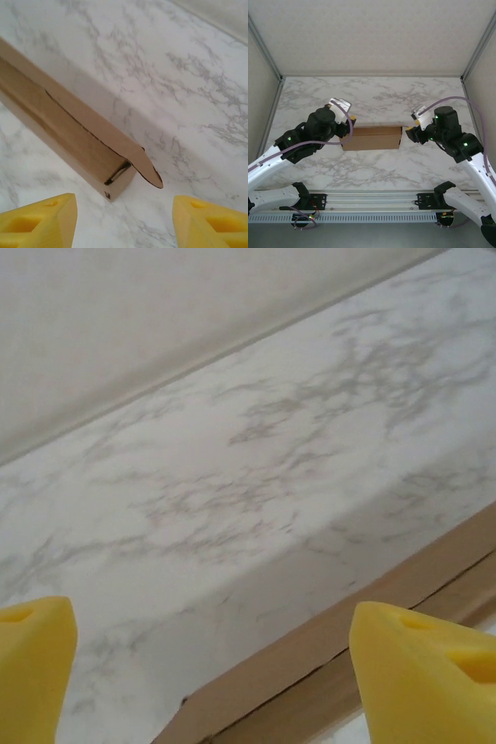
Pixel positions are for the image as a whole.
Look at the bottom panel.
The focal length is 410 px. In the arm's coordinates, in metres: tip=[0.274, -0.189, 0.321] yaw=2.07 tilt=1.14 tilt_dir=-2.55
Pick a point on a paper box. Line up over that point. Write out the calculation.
Paper box: pixel (327, 639)
Going straight down, the gripper lands at: (264, 703)
Gap right in the picture ≈ 0.035 m
Gap up in the picture ≈ 0.031 m
Picture right, in the arm's axes = (cos(yaw), sin(yaw)) = (cos(2.07), sin(2.07)) = (-0.479, 0.878)
Picture up, in the arm's axes = (-sin(yaw), cos(yaw)) = (-0.878, -0.479)
Move = gap right * picture right + gap up * picture up = 0.035 * (-0.479, 0.878) + 0.031 * (-0.878, -0.479) = (-0.044, 0.016) m
Goal = tip + move = (0.274, -0.189) + (-0.044, 0.016) = (0.230, -0.173) m
Distance to move = sqrt((-0.044)^2 + 0.016^2) = 0.047 m
Already lined up (within 0.02 m)? 0.047 >= 0.02, so no
